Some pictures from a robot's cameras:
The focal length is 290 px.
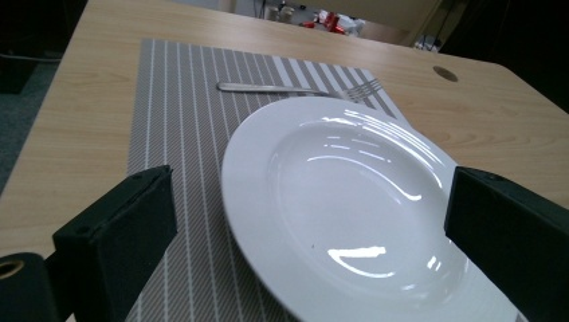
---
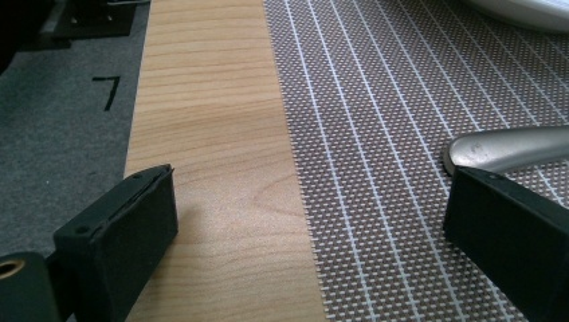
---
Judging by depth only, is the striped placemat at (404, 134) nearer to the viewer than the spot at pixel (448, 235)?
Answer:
no
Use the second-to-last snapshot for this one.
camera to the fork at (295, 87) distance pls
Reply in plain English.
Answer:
I'd estimate 333mm.
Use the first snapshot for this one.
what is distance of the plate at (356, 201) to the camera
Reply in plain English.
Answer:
Around 232mm.
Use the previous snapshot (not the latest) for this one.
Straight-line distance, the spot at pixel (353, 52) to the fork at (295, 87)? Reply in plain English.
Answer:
Somewhere around 184mm.
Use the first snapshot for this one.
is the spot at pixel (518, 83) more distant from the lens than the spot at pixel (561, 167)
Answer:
yes
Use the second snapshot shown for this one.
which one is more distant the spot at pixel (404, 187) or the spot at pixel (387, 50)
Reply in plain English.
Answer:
the spot at pixel (387, 50)
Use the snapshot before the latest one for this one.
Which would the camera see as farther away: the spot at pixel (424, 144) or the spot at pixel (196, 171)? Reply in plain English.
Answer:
I'd go with the spot at pixel (424, 144).
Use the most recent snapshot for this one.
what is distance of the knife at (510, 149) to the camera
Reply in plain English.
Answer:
About 105mm from the camera.
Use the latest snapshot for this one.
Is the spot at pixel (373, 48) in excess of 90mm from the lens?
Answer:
yes
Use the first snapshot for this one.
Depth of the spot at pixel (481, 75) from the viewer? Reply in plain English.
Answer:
It's roughly 566mm from the lens.
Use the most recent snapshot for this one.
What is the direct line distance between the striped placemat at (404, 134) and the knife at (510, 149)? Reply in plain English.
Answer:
Approximately 37mm.
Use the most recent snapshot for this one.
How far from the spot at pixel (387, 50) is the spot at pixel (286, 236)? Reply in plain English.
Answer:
roughly 105mm
